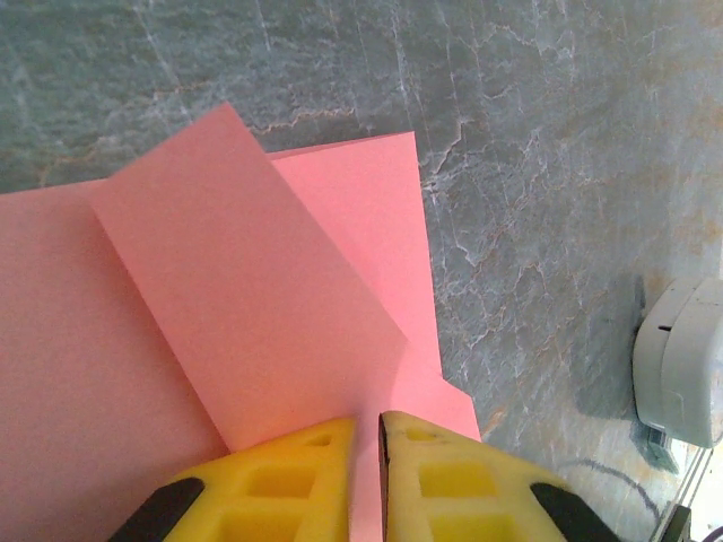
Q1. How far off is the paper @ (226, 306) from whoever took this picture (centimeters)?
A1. 7.1 centimeters.

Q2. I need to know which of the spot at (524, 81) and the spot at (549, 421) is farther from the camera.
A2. The spot at (549, 421).

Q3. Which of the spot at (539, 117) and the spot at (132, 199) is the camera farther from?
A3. The spot at (539, 117).

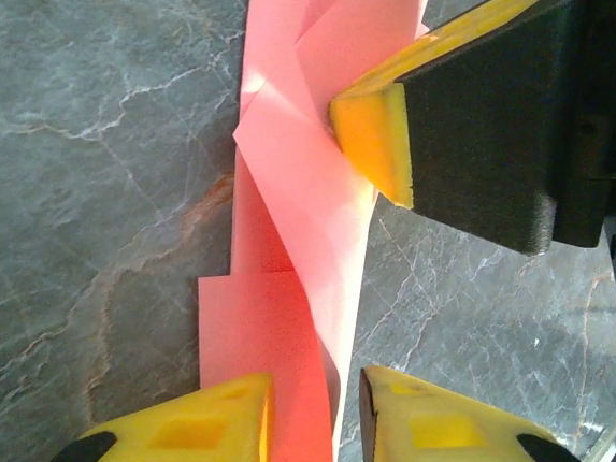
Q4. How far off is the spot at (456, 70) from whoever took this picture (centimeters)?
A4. 8.8 centimeters.

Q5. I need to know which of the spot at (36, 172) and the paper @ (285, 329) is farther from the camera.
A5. The paper @ (285, 329).

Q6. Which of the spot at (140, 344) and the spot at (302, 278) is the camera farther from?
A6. The spot at (302, 278).

